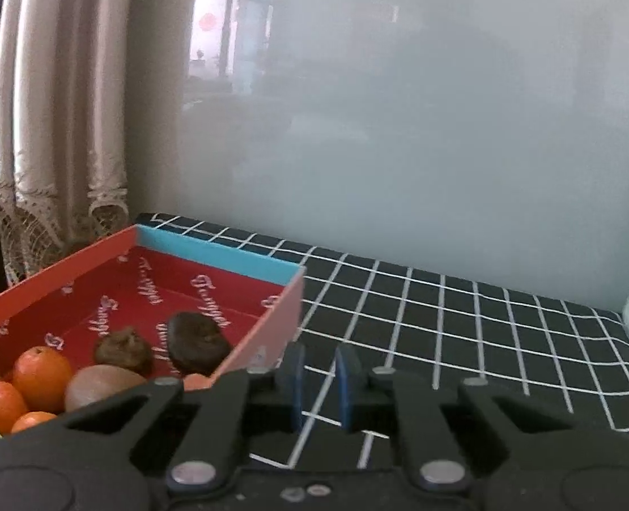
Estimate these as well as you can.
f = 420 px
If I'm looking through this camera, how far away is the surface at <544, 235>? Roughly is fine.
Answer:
448 millimeters.
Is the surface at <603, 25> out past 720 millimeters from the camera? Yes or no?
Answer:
No.
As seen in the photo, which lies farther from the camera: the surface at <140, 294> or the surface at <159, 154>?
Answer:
The surface at <159, 154>.
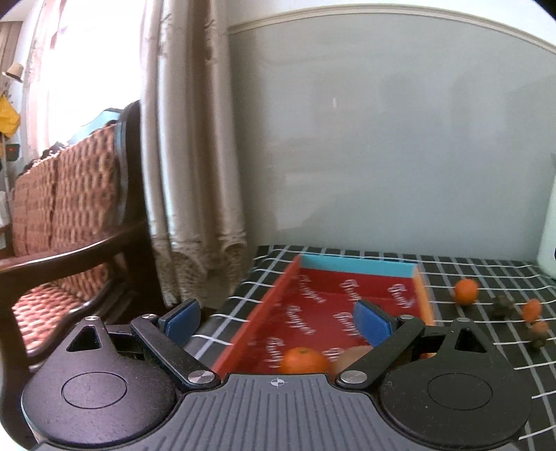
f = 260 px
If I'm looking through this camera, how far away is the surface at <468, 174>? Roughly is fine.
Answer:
410 millimeters.
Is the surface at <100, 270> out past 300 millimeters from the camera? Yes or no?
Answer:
Yes.
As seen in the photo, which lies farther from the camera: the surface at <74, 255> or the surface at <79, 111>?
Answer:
The surface at <79, 111>.
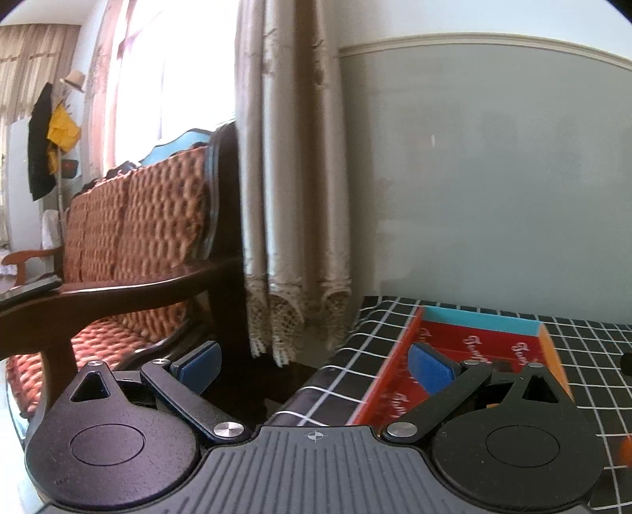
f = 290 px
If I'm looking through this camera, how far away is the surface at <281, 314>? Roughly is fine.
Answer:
540 millimeters.
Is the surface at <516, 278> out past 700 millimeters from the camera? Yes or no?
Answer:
No.
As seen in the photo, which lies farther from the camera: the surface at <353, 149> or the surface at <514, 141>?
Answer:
The surface at <353, 149>.
